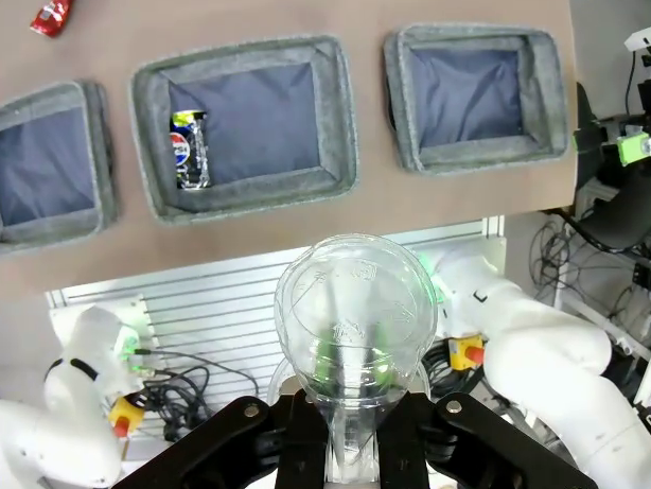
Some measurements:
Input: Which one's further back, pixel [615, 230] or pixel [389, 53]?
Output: pixel [615, 230]
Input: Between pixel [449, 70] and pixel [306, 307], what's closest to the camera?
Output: pixel [306, 307]
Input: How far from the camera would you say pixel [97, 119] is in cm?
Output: 44.9cm
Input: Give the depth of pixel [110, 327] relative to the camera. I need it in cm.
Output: 69.6cm
